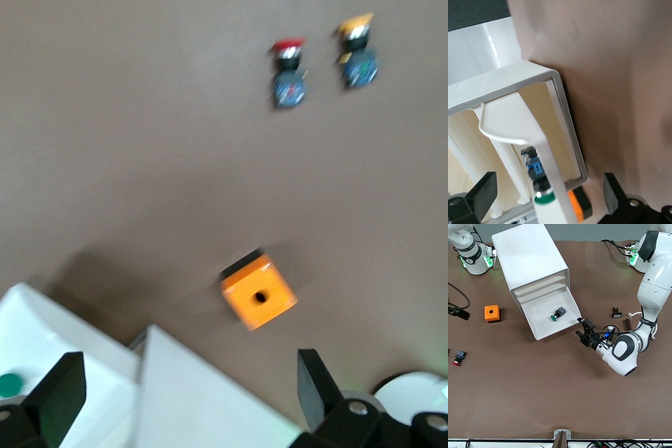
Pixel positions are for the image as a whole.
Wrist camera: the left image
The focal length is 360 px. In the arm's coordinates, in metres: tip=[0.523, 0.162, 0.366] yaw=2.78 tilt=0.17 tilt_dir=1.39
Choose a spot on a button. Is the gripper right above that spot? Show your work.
Button: pixel (7, 384)
Going straight down, the gripper lands at: (196, 194)
Error right in the picture: about -0.255 m
Error up in the picture: about -0.228 m
Picture right, in the arm's axes = (cos(yaw), sin(yaw)) = (cos(2.78), sin(2.78)) = (-0.935, 0.354)
Picture up, in the arm's axes = (-sin(yaw), cos(yaw)) = (-0.354, -0.935)
Move = error right * picture right + error up * picture up = -0.255 * (-0.935, 0.354) + (-0.228) * (-0.354, -0.935) = (0.319, 0.123) m
Goal = tip + move = (0.523, 0.162) + (0.319, 0.123) = (0.842, 0.285) m
Distance to move = sqrt(0.319^2 + 0.123^2) = 0.342 m
Lined up (within 0.02 m)? 0.342 >= 0.02, so no
